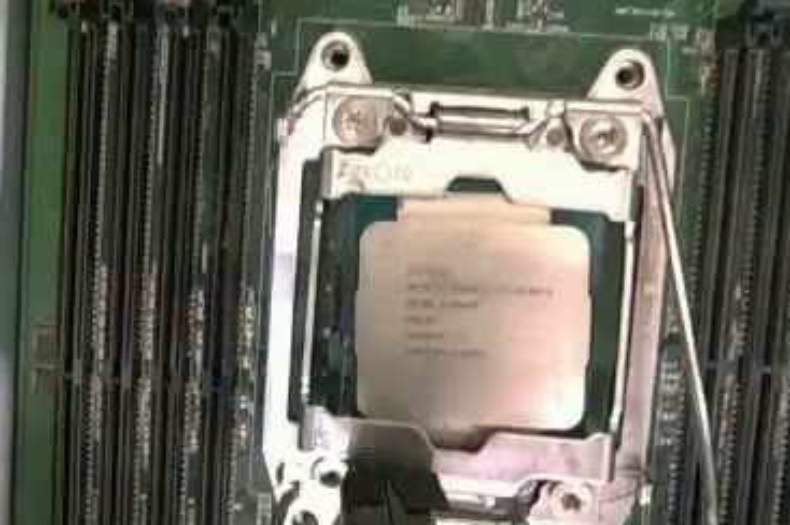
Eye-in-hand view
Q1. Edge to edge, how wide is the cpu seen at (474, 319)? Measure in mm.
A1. 44 millimeters

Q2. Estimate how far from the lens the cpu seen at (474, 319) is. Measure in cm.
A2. 16.3 centimeters

